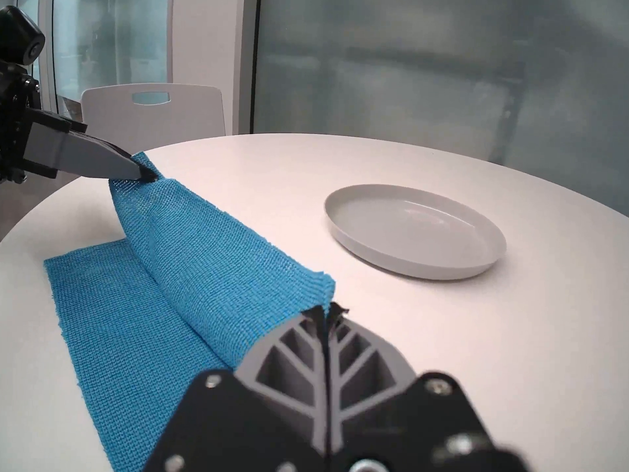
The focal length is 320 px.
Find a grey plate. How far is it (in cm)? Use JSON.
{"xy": [417, 233], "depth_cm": 33.6}
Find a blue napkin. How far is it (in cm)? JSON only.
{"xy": [165, 303], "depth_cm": 19.9}
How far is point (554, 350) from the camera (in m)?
0.202
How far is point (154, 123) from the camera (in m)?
0.935
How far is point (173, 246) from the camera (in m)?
0.195
